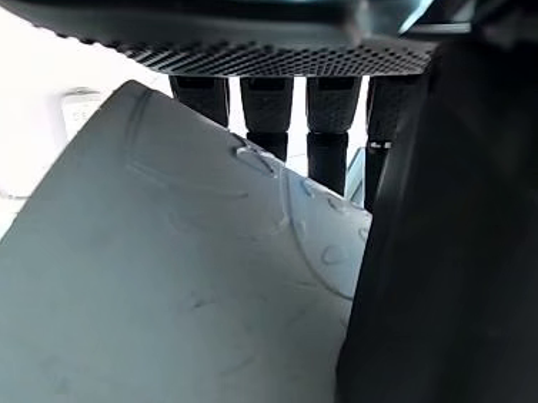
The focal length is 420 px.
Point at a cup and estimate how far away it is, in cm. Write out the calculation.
Location: (159, 295)
Endpoints: (13, 224), (334, 363)
Span in pixels = √((334 − 13)² + (363 − 224)²) = 350 px
True span ≈ 5.7 cm
Depth = focal length × true span / span in pixels = 420 × 5.7 / 350 = 6.8 cm
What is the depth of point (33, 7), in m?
0.056
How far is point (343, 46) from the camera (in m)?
0.061
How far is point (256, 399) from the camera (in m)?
0.068
